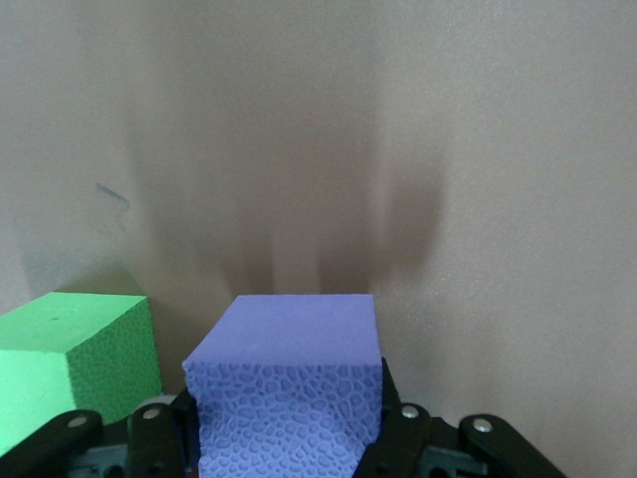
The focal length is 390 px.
What's the camera's distance to the purple cube near (x=289, y=389)?
[1] 11.5 cm [2] 23.1 cm
1
The spot at (x=505, y=137) closer than 10 cm to the lens?
[1] No [2] Yes
1
How far back from the lens is the spot at (x=323, y=161)?
[1] 25.3 cm [2] 17.7 cm [3] 36.0 cm
2
Estimate depth: the spot at (x=254, y=421).
[1] 11.9 cm [2] 24.9 cm
1
please estimate depth for the spot at (x=264, y=261)
[1] 12.9 cm [2] 8.6 cm [3] 19.4 cm [4] 29.2 cm
3
Calculate the distance from the spot at (x=505, y=137) to the purple cube near (x=289, y=389).
[1] 6.5 cm [2] 13.3 cm
2
